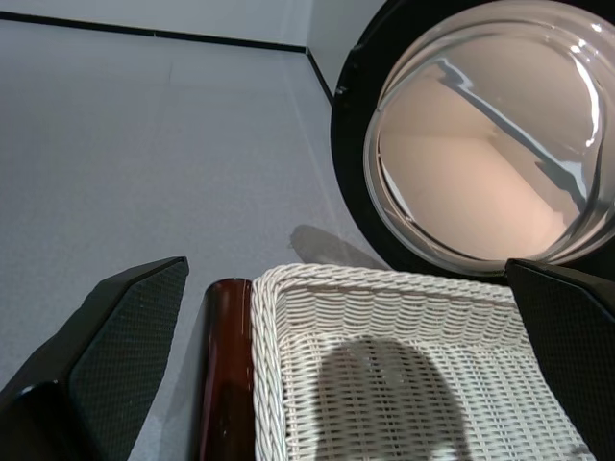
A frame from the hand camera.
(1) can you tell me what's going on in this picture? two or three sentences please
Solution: a white woven basket sits at the bottom of the view, between two dark gripper fingers, with a glossy dark brown post beside it. behind it on the right is a round, shiny glass door with a black rim, like the front of a washing machine. the rest is mostly plain grey floor with pale walls at the back.
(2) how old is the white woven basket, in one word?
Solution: unknown
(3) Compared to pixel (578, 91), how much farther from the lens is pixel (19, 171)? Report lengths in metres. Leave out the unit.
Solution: 0.503
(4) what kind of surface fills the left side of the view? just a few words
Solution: a plain, smooth grey floor
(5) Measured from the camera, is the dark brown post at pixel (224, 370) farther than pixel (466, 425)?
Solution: No.
